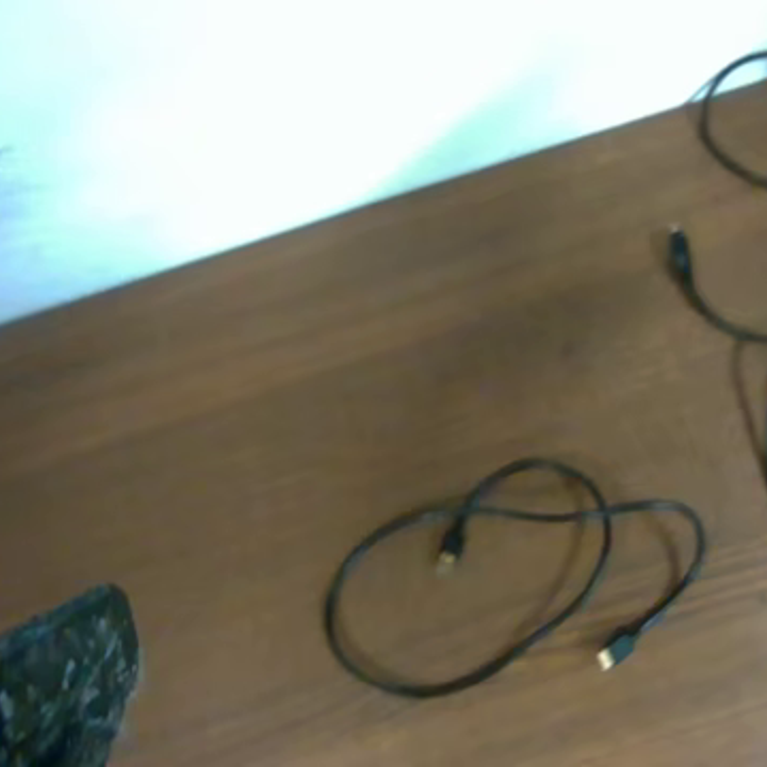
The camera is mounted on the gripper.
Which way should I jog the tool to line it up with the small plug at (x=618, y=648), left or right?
right
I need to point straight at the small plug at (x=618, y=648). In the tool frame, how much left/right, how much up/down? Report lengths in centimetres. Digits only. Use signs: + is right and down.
9.4, 29.5
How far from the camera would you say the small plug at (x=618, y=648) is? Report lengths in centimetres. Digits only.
46.9
